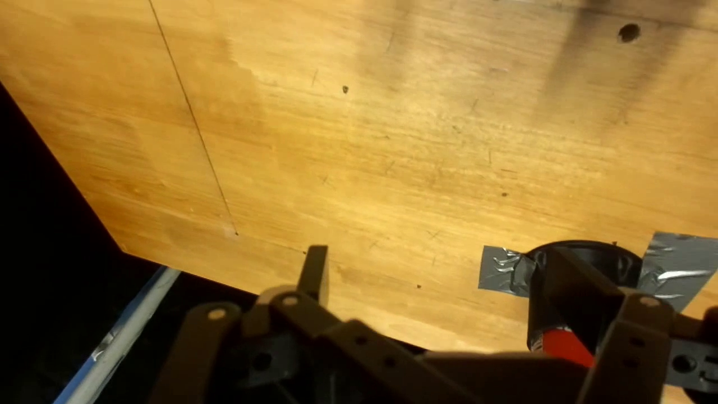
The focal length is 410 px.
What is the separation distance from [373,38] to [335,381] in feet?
0.71

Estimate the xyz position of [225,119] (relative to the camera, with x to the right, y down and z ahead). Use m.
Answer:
(-0.116, -0.072, 0.352)

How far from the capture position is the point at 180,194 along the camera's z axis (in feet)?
1.56

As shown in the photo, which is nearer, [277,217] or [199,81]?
[199,81]

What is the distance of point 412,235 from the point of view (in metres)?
0.39

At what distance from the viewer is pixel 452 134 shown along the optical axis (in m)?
0.29

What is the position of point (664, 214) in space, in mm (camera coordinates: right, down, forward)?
(210, 7, 286)

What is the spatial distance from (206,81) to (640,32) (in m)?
0.29

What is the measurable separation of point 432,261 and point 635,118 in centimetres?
21.8

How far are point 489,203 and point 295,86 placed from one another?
0.17m

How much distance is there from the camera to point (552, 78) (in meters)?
0.24

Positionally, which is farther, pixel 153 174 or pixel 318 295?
pixel 153 174

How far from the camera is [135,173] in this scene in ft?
1.54

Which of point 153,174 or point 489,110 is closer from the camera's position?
point 489,110

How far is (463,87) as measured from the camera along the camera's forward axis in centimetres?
26.0

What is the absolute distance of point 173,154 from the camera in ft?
1.36

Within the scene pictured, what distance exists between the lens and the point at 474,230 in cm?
35.5
